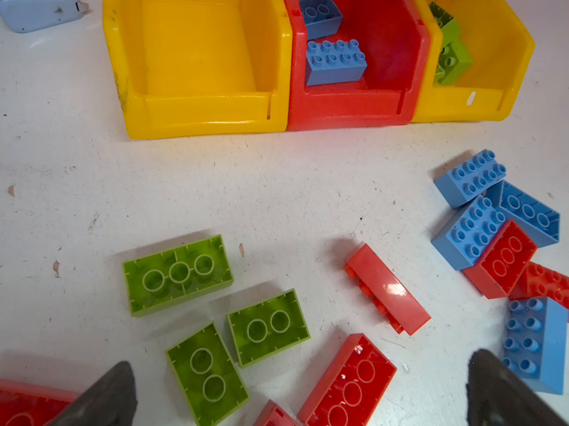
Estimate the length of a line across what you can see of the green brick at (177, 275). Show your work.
Real size ~ 6.3 cm
Edges: (128, 290), (227, 261)
Apparent size = sqrt((227 - 128)**2 + (290 - 261)**2) = 103 px
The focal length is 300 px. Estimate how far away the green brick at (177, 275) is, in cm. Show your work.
Depth = focal length * real size / apparent size = 300 * 6.3 / 103 = 18.3 cm
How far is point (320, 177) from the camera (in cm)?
26.8
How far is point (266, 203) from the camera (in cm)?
24.7
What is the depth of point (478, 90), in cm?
29.1
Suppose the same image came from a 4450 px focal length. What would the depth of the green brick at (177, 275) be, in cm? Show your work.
Depth = focal length * real size / apparent size = 4450 * 6.3 / 103 = 272.2 cm
